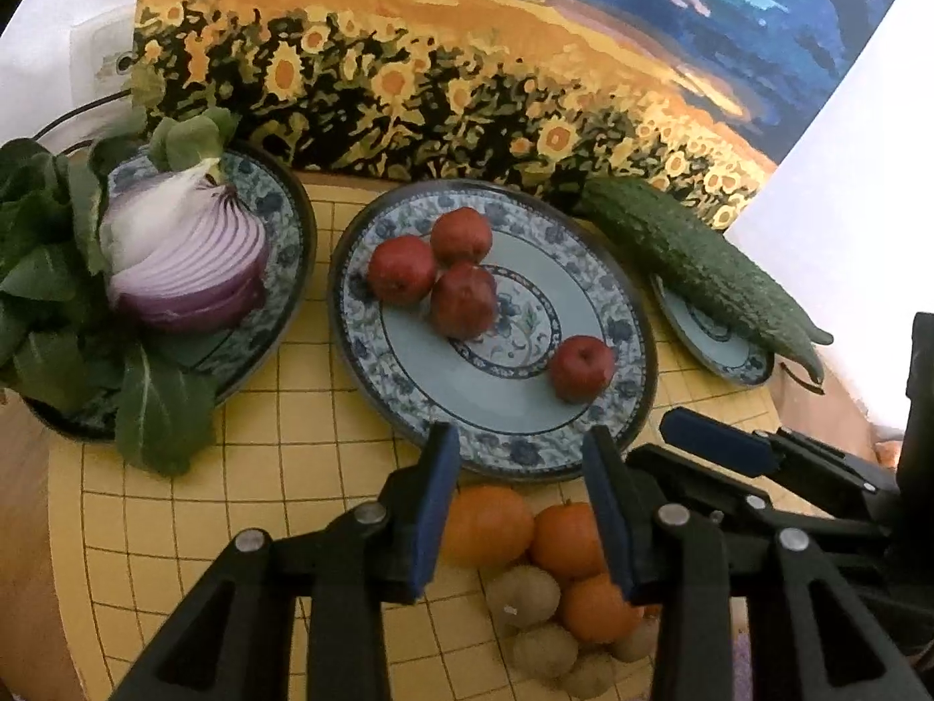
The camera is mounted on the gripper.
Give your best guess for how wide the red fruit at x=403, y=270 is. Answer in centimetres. 3.1 cm
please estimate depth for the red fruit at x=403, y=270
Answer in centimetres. 16.8 cm
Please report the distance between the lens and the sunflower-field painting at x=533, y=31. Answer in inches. 7.2 in
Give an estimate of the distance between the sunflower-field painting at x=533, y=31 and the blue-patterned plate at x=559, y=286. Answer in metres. 0.151 m
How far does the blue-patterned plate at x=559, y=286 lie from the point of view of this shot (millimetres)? 242 mm
